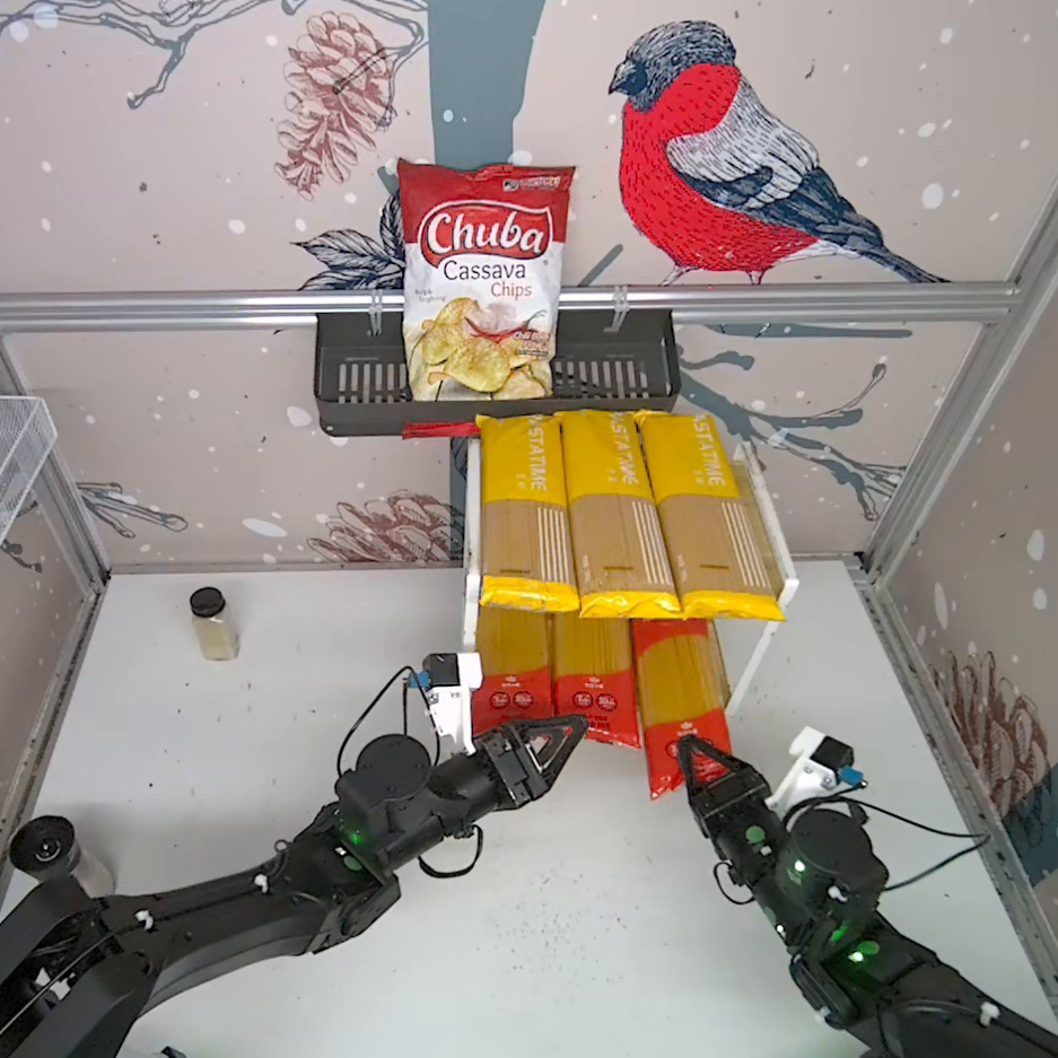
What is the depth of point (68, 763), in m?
1.032
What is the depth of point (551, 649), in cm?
90.7
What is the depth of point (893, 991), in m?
0.587
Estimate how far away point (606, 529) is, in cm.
77.5
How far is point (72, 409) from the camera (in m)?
1.075
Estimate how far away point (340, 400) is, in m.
0.950
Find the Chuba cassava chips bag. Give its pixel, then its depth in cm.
(469, 342), 89.0 cm
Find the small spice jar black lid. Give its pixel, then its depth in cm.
(218, 636), 108.9 cm
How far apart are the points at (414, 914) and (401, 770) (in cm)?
34.9
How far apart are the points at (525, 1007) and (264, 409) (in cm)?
79.2
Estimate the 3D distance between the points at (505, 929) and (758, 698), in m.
0.464
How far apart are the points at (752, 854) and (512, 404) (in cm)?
51.3
